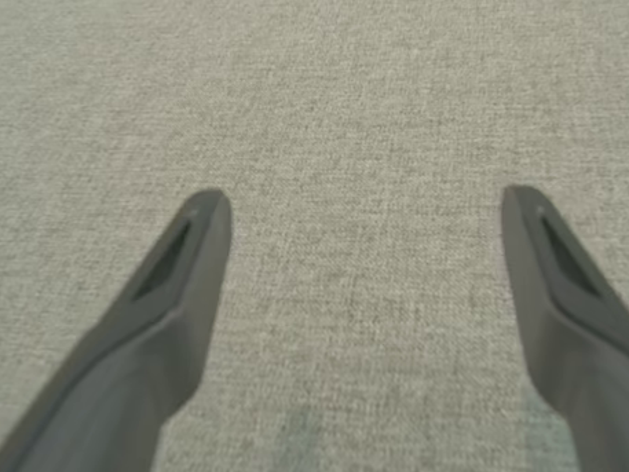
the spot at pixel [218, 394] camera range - 15 cm
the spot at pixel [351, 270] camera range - 17 cm
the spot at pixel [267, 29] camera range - 25 cm
